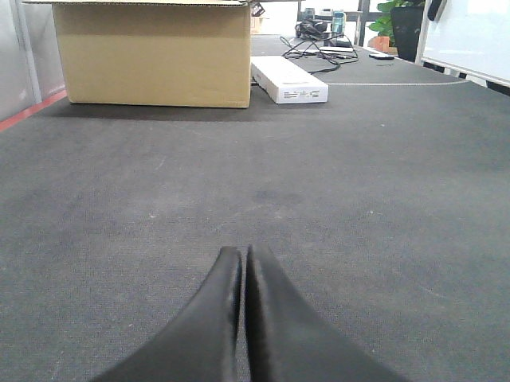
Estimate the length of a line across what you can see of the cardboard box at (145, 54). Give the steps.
Real size ≈ 45.1 cm
Edges: (60, 54), (250, 54)
Size in the image = 250 − 60 = 190 px
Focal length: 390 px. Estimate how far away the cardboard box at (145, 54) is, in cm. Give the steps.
Distance from the camera = focal length × real size ÷ size in the image = 390 × 45.1 ÷ 190 = 92.6 cm
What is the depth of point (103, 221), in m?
0.479
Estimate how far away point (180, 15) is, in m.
0.895
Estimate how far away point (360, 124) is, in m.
0.879
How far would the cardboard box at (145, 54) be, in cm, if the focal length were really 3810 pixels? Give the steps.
Distance from the camera = focal length × real size ÷ size in the image = 3810 × 45.1 ÷ 190 = 904.4 cm
